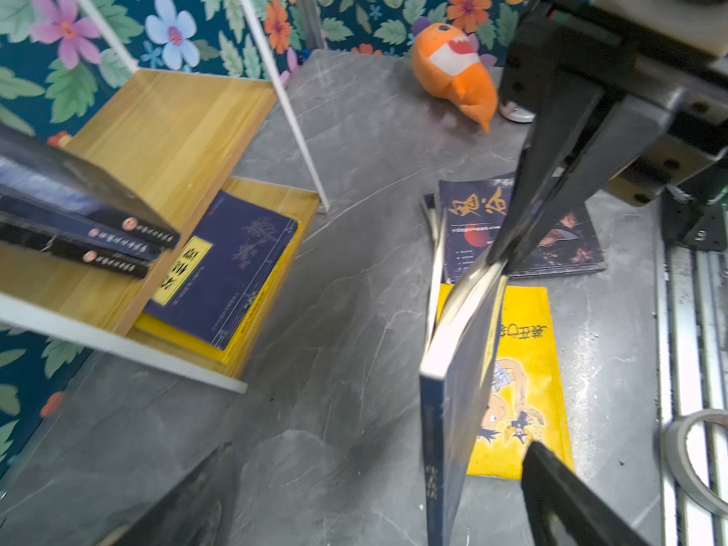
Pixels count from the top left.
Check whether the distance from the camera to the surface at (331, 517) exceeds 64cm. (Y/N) N.
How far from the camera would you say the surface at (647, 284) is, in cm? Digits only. 39.8
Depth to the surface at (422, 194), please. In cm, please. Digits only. 52.1
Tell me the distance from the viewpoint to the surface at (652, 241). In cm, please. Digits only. 42.3
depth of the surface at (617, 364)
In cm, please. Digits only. 36.1
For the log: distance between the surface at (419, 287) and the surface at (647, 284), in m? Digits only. 0.298
